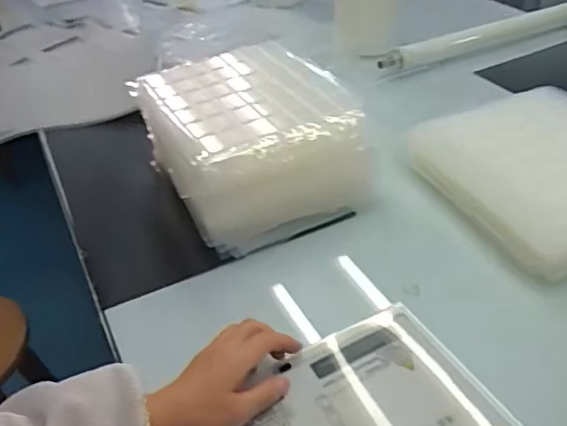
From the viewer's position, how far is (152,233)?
0.849 m

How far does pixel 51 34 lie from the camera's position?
154.0 cm

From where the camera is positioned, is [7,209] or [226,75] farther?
[7,209]

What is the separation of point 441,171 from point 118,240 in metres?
0.470

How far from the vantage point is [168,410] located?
1.506ft

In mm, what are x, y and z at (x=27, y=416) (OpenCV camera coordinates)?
(-209, 166, 461)

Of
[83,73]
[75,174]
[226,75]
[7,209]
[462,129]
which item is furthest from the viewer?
[83,73]

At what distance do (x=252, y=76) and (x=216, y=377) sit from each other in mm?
504

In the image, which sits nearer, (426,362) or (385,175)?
(426,362)

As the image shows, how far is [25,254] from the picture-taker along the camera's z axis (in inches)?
46.82

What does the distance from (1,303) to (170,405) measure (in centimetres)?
91.7

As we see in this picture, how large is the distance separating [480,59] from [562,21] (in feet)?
0.896

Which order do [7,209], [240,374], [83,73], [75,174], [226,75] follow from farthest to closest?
[83,73] → [7,209] → [75,174] → [226,75] → [240,374]

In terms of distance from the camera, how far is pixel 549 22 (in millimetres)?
1235

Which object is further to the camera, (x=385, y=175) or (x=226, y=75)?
(x=226, y=75)

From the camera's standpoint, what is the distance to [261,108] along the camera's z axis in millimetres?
826

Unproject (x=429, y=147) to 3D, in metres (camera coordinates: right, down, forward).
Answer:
(0.206, -0.092, 0.794)

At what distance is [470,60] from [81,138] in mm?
764

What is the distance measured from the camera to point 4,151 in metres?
1.144

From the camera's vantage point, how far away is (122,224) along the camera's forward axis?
2.852 feet

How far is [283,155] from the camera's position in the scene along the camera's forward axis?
0.692 meters

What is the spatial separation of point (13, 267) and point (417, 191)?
2.908ft

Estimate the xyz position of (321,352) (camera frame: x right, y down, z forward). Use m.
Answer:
(0.037, 0.138, 0.562)
